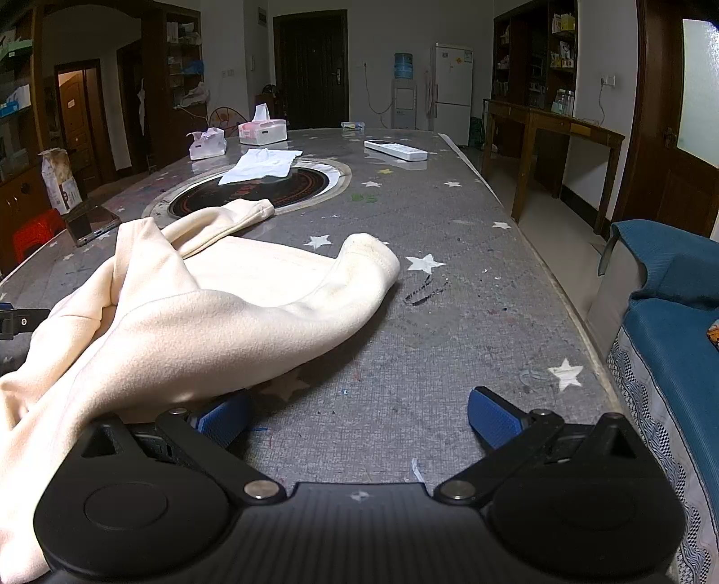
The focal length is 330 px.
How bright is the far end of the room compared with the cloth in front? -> Dimmer than the cloth
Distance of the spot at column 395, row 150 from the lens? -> ~54.5 centimetres
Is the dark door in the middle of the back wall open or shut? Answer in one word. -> Shut
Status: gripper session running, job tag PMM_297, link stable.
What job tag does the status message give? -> PMM_297
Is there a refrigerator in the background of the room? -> Yes, there is a white refrigerator near the back wall.
